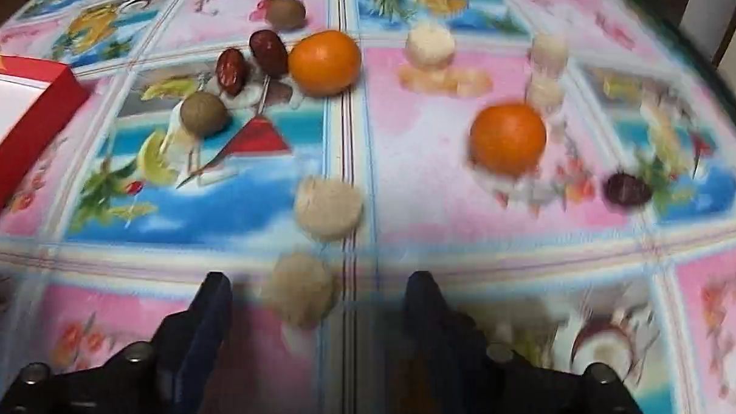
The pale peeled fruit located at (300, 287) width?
23 mm.
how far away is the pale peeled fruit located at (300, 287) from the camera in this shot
111 mm.
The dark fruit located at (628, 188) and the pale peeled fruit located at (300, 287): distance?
143 mm.
